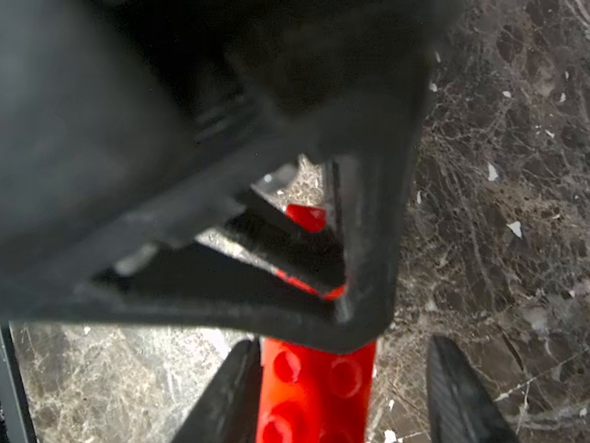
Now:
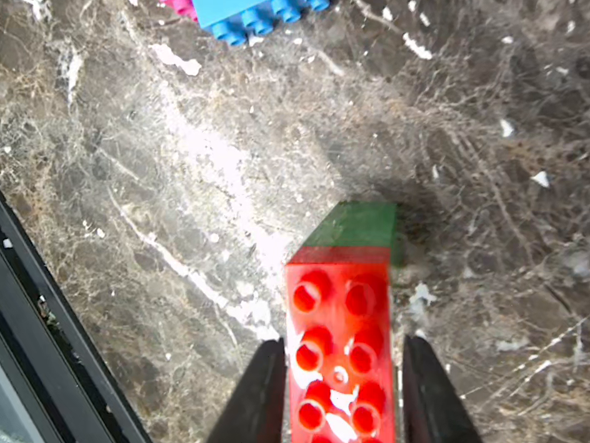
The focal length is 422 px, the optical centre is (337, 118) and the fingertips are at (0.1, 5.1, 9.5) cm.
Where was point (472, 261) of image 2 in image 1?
[437, 294]
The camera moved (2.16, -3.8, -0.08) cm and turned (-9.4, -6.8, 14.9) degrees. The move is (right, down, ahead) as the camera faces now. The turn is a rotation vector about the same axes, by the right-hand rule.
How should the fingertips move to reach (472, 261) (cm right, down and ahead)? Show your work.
In image 1: (437, 294)
Lens distortion: small
Without the rotation = (437, 294) rotated by (9.4, 6.8, -14.9) degrees = (518, 186)
Parallax in y = 186 − 261 = -75 px
Pixels from centre = 186 − 118 = 68 px
Depth = (focal length × move down − pixels from centre × move ahead) ÷ parallax = (422 × (-3.8) − 68 × (-0.08)) ÷ (-75) = (-1603.6 − (-5.44)) ÷ (-75) = -1598.16 ÷ (-75) = 21.3 cm
Right of the camera ≈ 6.8 cm
Down from the camera ≈ 6.7 cm
From the fingertips = (right, down, depth) − fingertips = (6.8, 6.7, 21.3) − (0.1, 5.1, 9.5) = (6.7, 1.6, 11.8) cm
Between the fingers? no
